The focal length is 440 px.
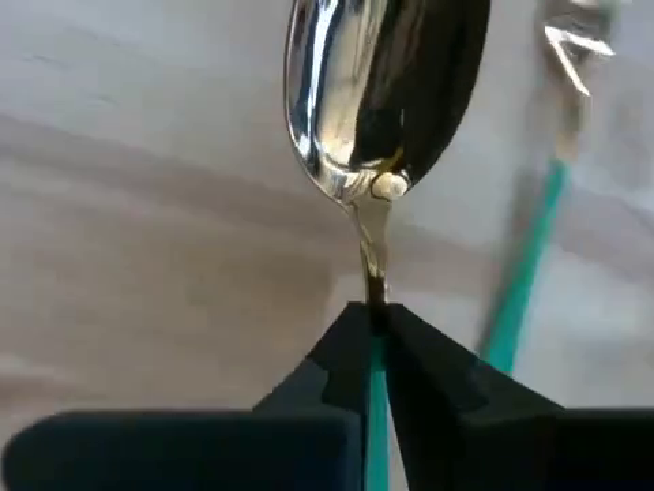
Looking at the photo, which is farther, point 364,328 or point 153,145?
point 153,145

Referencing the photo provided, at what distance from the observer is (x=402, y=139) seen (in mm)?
111

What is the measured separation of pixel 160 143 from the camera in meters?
0.123

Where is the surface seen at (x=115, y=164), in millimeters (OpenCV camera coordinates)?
(-58, -22, 122)

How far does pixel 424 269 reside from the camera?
5.77 inches

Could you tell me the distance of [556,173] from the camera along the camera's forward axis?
152mm

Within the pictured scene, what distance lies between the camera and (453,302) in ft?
0.494

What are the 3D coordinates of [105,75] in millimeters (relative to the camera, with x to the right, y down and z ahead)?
(-58, -45, 118)

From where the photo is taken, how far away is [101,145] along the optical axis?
4.74 inches

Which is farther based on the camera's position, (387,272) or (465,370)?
(387,272)

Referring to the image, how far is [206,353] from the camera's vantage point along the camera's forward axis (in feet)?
0.444

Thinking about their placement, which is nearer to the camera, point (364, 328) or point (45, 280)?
point (364, 328)

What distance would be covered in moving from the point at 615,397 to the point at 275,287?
0.147 meters

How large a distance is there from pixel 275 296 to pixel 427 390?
0.249 ft

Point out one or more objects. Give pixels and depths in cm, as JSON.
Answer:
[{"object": "spoon", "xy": [379, 96], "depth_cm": 10.8}]

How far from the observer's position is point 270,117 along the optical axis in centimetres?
12.8

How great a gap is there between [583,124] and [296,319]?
0.120 m

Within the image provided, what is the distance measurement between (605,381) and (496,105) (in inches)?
4.65
